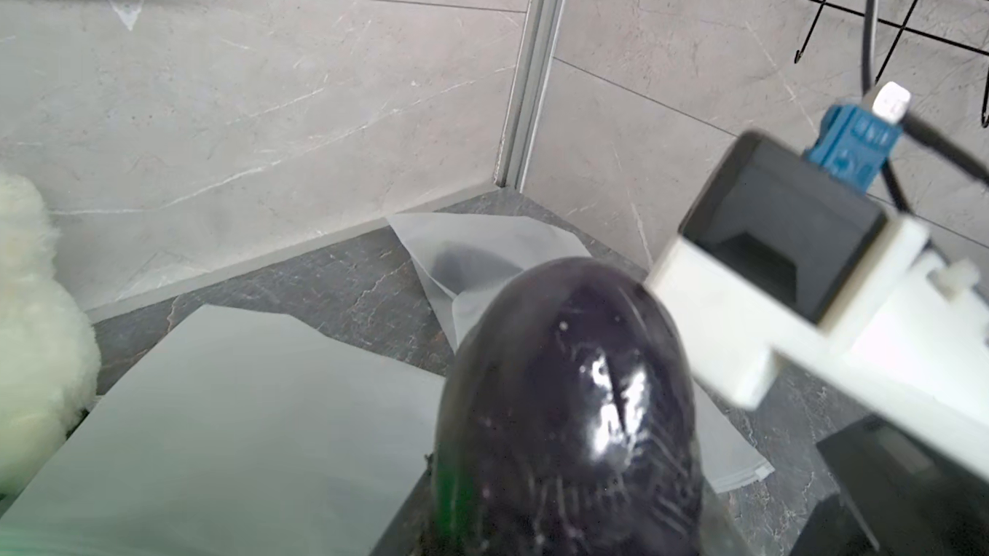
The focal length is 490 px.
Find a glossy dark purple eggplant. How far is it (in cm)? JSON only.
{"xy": [567, 458], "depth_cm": 6.2}
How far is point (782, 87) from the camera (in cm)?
55.1
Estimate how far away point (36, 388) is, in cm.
25.0
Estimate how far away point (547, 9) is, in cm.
66.6
